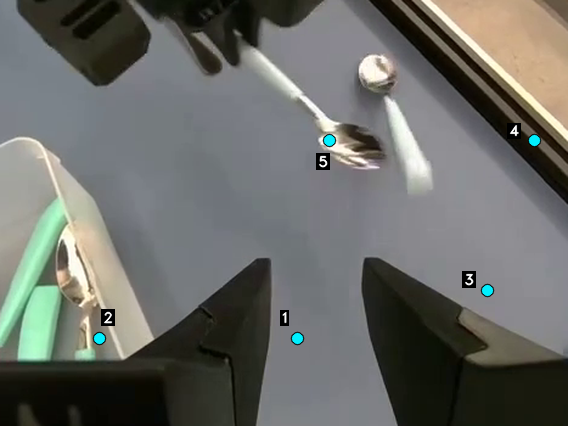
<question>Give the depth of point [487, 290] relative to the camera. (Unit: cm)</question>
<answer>~25.3 cm</answer>
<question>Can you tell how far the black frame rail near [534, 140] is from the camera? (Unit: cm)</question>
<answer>~26.9 cm</answer>
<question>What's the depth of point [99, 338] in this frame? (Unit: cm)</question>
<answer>~25.8 cm</answer>
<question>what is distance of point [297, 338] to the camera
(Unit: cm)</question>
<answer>~25.2 cm</answer>
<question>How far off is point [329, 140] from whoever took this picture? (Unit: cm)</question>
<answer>~20.2 cm</answer>
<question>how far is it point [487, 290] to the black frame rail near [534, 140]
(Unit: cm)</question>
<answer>~10.9 cm</answer>
